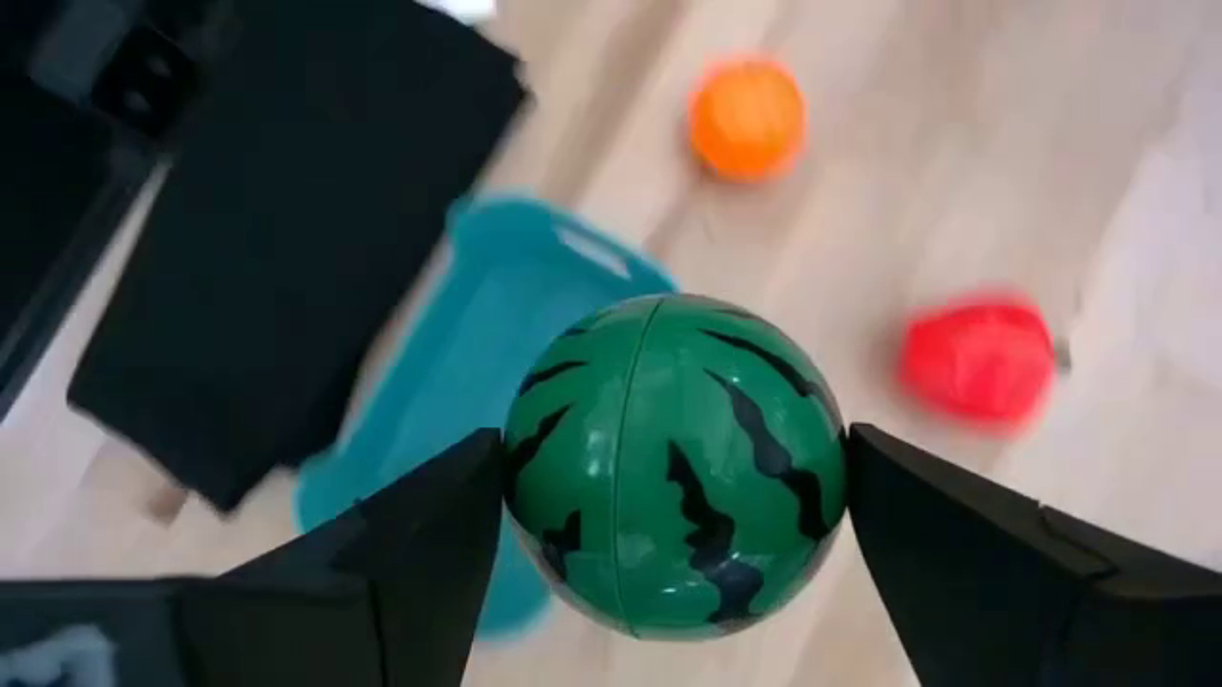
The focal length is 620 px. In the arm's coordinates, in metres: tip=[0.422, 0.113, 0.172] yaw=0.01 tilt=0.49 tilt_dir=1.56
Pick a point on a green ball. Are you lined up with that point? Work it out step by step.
Green ball: at (676, 464)
Spot straight below the gripper: (672, 452)
Error right in the picture ~ -0.002 m
Error up in the picture ~ -0.001 m
Picture right, in the arm's axes = (cos(yaw), sin(yaw)) = (cos(0.01), sin(0.01)) = (1.000, 0.010)
Picture up, in the arm's axes = (-sin(yaw), cos(yaw)) = (-0.010, 1.000)
Move = error right * picture right + error up * picture up = -0.002 * (1.000, 0.010) + (-0.001) * (-0.010, 1.000) = (-0.002, -0.001) m
Goal = tip + move = (0.422, 0.113) + (-0.002, -0.001) = (0.420, 0.112) m
Length of the move = sqrt((-0.002)**2 + (-0.001)**2) = 0.002 m
Lined up (within 0.02 m)? 0.002 < 0.02, so yes
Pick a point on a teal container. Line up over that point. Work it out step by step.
Teal container: at (541, 270)
Spot straight below the gripper: (672, 452)
Error right in the picture ~ -0.041 m
Error up in the picture ~ 0.076 m
Picture right, in the arm's axes = (cos(yaw), sin(yaw)) = (cos(0.01), sin(0.01)) = (1.000, 0.010)
Picture up, in the arm's axes = (-sin(yaw), cos(yaw)) = (-0.010, 1.000)
Move = error right * picture right + error up * picture up = -0.041 * (1.000, 0.010) + 0.076 * (-0.010, 1.000) = (-0.042, 0.076) m
Goal = tip + move = (0.422, 0.113) + (-0.042, 0.076) = (0.380, 0.189) m
Length of the move = sqrt((-0.042)**2 + 0.076**2) = 0.087 m
Lined up before the move (within 0.02 m)? 0.087 >= 0.02, so no
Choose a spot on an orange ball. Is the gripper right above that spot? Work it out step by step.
Orange ball: at (749, 107)
Spot straight below the gripper: (672, 452)
Error right in the picture ~ 0.048 m
Error up in the picture ~ 0.140 m
Picture right, in the arm's axes = (cos(yaw), sin(yaw)) = (cos(0.01), sin(0.01)) = (1.000, 0.010)
Picture up, in the arm's axes = (-sin(yaw), cos(yaw)) = (-0.010, 1.000)
Move = error right * picture right + error up * picture up = 0.048 * (1.000, 0.010) + 0.140 * (-0.010, 1.000) = (0.047, 0.140) m
Goal = tip + move = (0.422, 0.113) + (0.047, 0.140) = (0.469, 0.253) m
Length of the move = sqrt(0.047**2 + 0.140**2) = 0.148 m
Lined up (within 0.02 m)? 0.148 >= 0.02, so no
